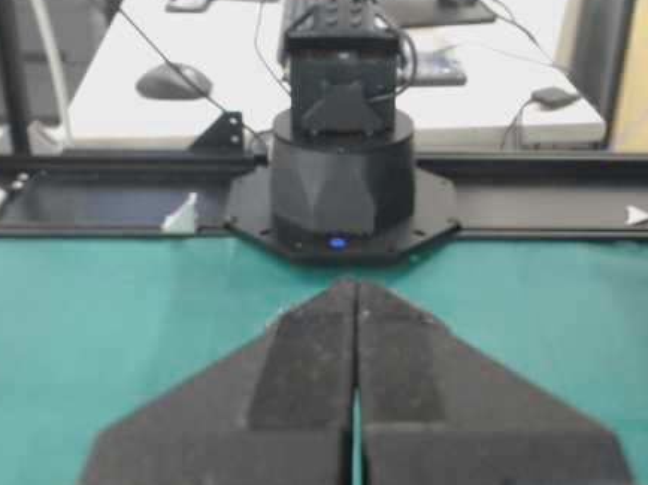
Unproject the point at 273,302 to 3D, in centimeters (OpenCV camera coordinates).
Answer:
(-3.8, 4.5, 73.4)

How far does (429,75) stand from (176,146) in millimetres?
357

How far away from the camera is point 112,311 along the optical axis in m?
0.723

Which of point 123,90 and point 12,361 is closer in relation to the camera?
point 12,361

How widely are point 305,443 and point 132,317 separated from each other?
63.7 centimetres

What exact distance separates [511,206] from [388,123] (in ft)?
0.614

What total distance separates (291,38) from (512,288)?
25.5 cm

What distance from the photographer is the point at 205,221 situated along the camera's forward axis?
855 millimetres

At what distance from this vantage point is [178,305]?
2.393 ft

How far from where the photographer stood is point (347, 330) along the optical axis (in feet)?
0.420

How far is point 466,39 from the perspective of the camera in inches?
55.48

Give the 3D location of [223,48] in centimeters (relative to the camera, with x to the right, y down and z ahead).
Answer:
(-13.8, -26.6, 134.5)

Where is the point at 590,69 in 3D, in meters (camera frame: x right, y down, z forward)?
(0.610, -0.396, 2.218)

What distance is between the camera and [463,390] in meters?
0.106

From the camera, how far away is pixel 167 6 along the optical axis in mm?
1532

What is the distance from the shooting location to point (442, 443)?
93mm

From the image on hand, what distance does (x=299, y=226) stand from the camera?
79.6 cm

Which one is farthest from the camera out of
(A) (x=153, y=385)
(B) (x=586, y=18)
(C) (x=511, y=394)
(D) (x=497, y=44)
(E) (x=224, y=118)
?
(B) (x=586, y=18)

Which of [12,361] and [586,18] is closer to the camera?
[12,361]

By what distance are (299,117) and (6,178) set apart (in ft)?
1.131

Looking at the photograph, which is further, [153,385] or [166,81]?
[166,81]

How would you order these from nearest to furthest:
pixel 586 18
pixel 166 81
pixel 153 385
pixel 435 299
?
pixel 153 385 < pixel 435 299 < pixel 166 81 < pixel 586 18

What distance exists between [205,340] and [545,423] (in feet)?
1.977
